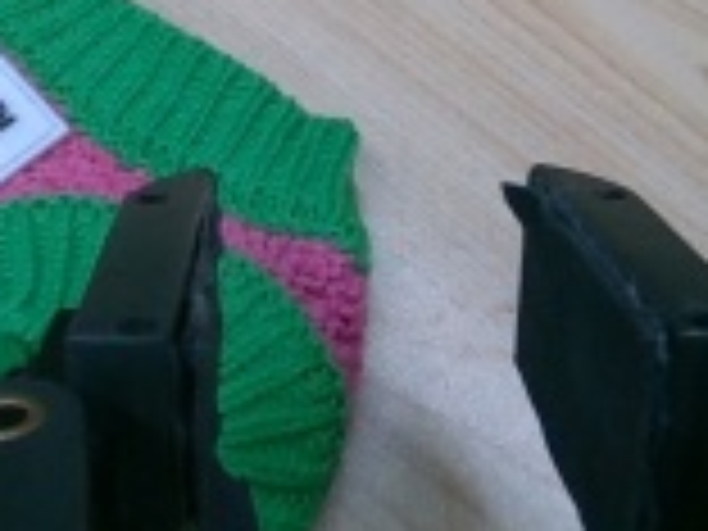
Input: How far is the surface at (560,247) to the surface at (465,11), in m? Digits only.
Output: 0.086
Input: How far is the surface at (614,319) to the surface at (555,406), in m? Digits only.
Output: 0.019
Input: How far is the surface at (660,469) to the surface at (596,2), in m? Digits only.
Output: 0.111
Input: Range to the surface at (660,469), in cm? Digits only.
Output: 7.6
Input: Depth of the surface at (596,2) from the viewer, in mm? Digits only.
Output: 168
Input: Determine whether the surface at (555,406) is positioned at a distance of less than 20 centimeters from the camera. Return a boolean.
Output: True
